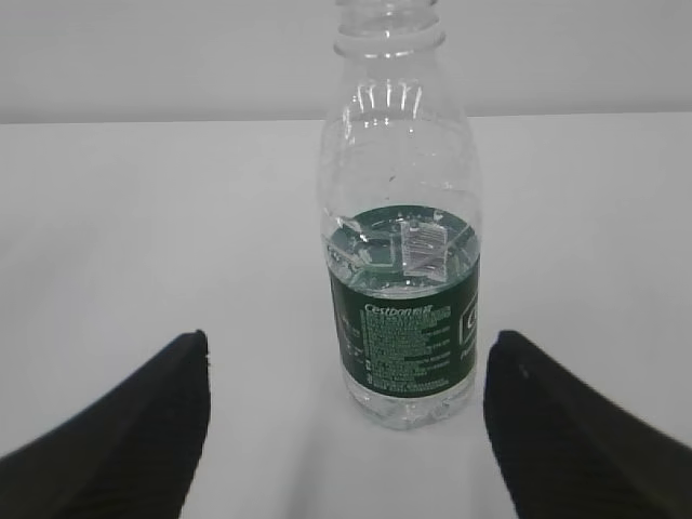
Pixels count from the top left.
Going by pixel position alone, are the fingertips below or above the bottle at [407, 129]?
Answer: below
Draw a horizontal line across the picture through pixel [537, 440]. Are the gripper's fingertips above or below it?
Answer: above
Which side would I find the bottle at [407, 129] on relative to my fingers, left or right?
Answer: right
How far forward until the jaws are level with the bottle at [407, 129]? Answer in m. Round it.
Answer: 0.37
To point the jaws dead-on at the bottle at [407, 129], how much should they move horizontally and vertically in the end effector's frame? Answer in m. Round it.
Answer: right: 0.06, then down: 0.03
